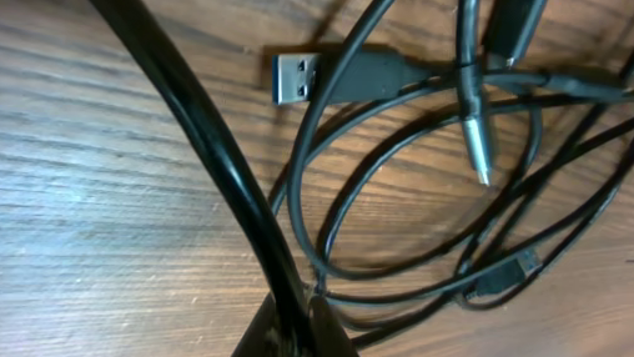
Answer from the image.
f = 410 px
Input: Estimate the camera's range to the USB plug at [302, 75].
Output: Around 107 mm.
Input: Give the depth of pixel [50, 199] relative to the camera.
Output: Around 102 mm.
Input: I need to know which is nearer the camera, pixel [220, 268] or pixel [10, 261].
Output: Pixel [10, 261].
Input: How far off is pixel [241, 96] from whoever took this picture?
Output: Around 107 mm.
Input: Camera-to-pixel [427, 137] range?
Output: Around 146 mm.
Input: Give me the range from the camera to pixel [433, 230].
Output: Around 185 mm.
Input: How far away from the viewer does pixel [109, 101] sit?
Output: Around 93 mm.
